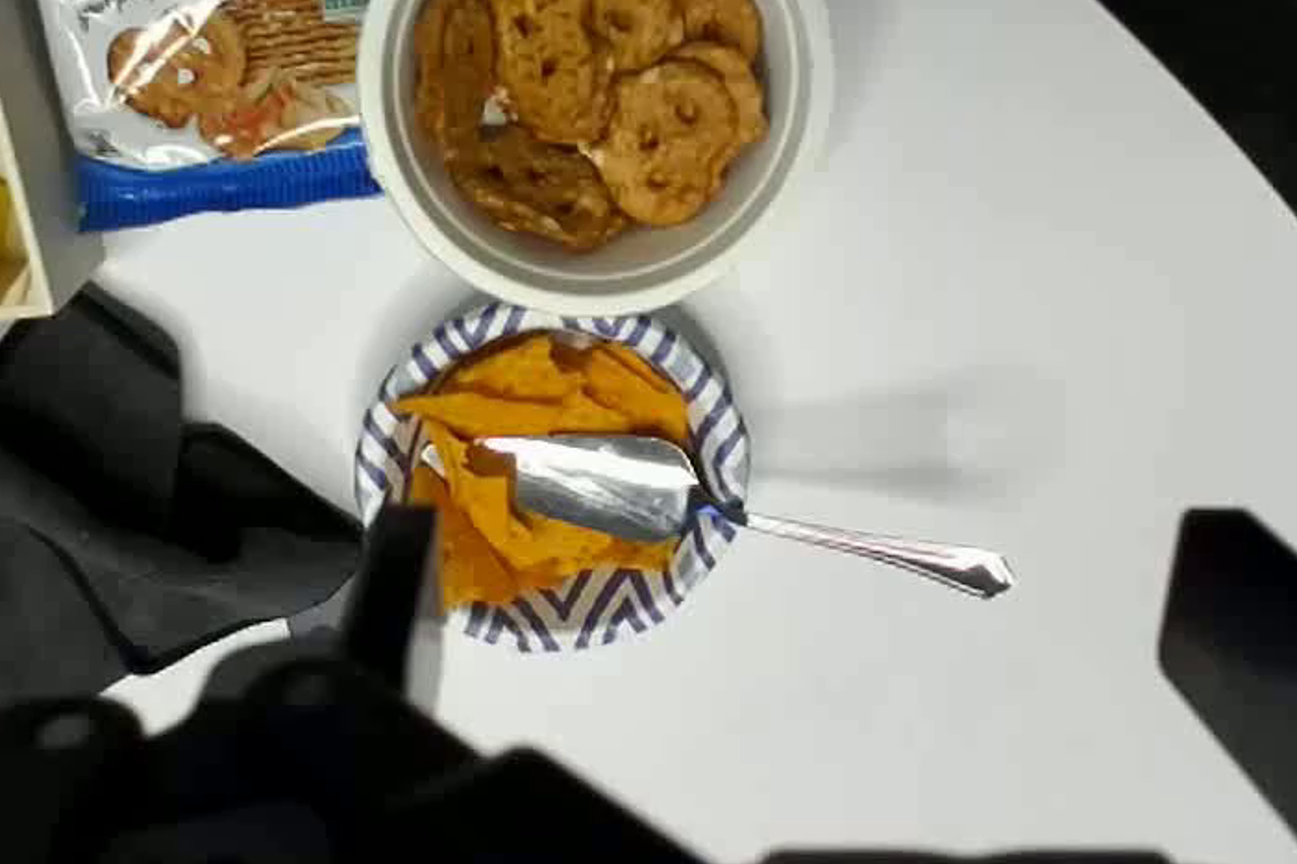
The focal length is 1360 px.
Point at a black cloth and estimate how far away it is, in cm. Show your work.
Location: (60, 535)
Edge pixels: (4, 341), (137, 671)
Size in the image = √((137 − 4)² + (671 − 341)²) = 356 px
Physical size ≈ 14.0 cm
Depth = focal length × physical size / size in the image = 1360 × 14.0 / 356 = 53.5 cm
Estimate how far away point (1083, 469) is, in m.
0.558
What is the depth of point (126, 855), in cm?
10.3
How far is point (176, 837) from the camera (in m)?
0.110
